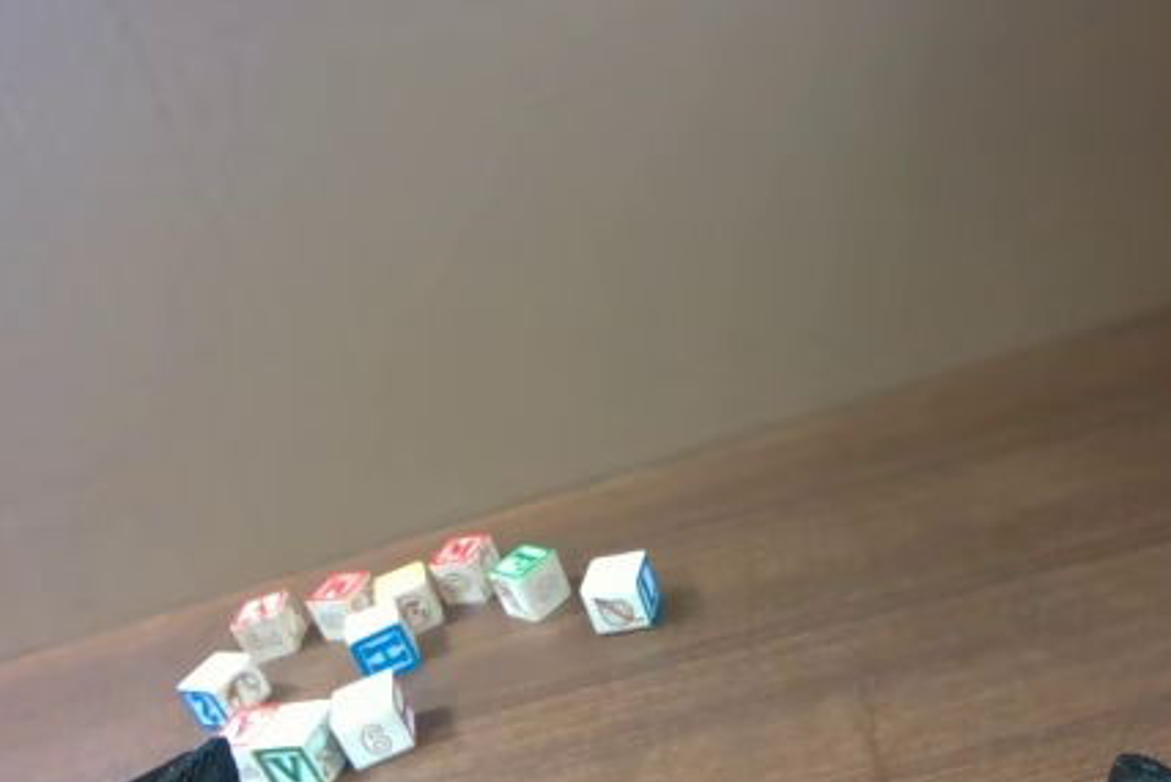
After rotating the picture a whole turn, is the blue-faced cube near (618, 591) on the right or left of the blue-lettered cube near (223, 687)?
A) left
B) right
B
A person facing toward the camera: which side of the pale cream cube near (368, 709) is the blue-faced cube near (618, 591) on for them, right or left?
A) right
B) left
B
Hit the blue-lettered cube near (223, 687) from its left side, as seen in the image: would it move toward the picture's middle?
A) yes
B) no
A
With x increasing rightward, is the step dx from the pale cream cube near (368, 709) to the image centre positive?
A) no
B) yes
B
